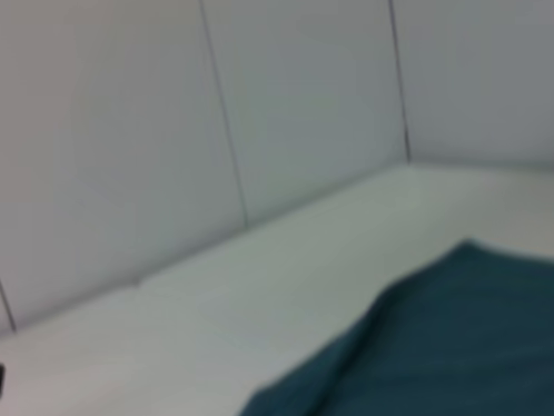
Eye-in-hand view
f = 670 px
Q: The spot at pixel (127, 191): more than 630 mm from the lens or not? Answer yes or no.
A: Yes.
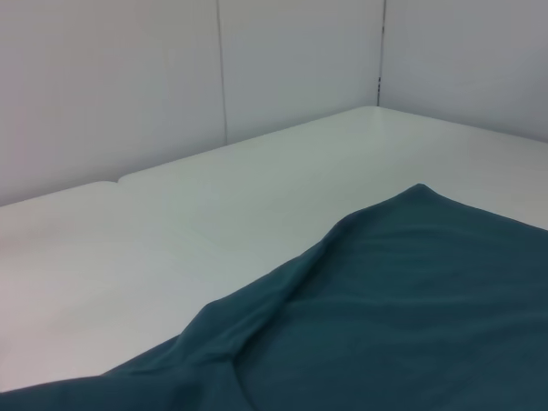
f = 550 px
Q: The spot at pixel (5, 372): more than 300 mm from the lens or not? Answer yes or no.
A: Yes.
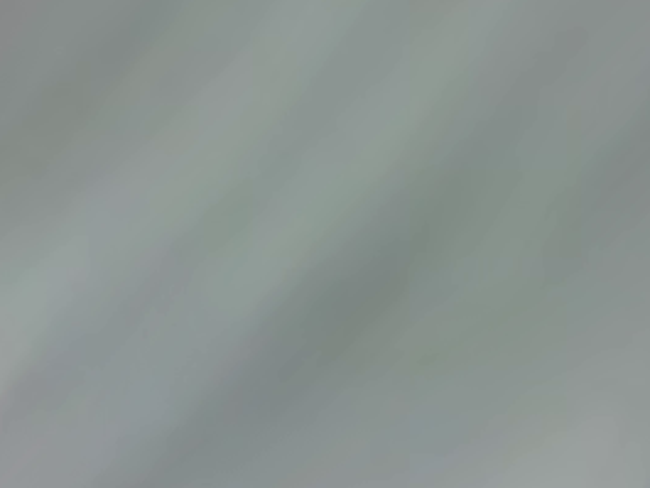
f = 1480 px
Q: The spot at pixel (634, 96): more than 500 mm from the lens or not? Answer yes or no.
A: No.
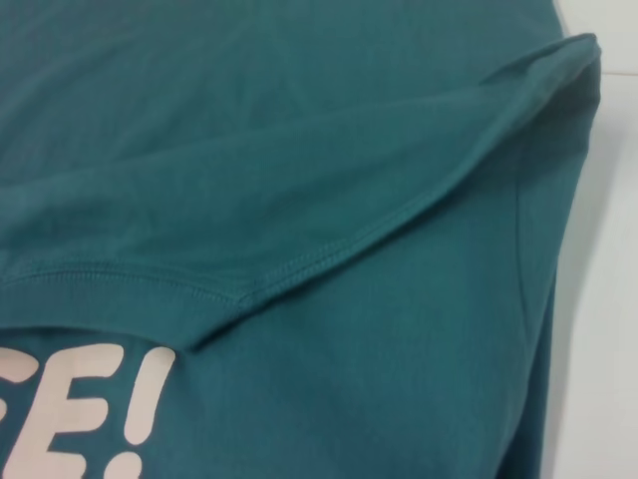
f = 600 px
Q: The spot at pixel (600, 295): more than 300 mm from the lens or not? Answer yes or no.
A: No.
